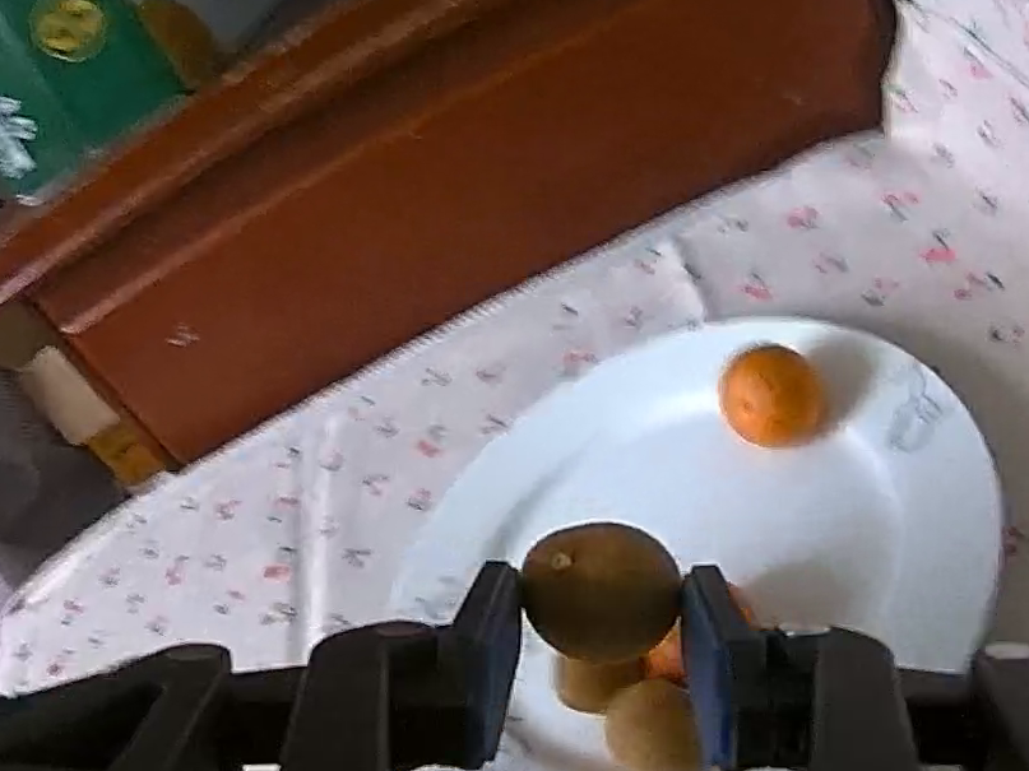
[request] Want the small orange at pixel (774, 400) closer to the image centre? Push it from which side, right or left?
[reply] right
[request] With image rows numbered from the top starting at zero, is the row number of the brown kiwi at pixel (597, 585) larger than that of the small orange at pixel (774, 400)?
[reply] yes
